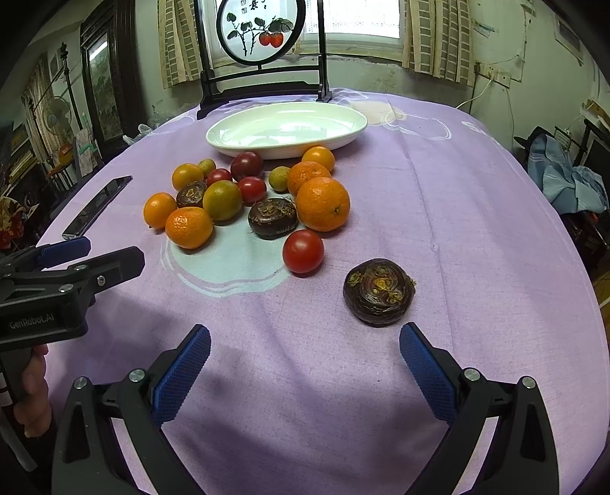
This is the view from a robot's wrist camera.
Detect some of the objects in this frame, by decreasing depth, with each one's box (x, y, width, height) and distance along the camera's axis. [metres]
1. white oval plate: [206, 102, 161, 58], 0.361 m
2. dark red tomato: [206, 168, 27, 19], 0.238 m
3. dark red tomato: [230, 151, 33, 31], 0.238 m
4. dark brown water chestnut: [176, 181, 31, 27], 0.223 m
5. dark red tomato: [238, 177, 29, 28], 0.223 m
6. dark brown water chestnut: [248, 198, 51, 42], 0.188 m
7. dark red tomato: [283, 230, 41, 44], 0.159 m
8. dark brown water chestnut: [343, 259, 72, 68], 0.134 m

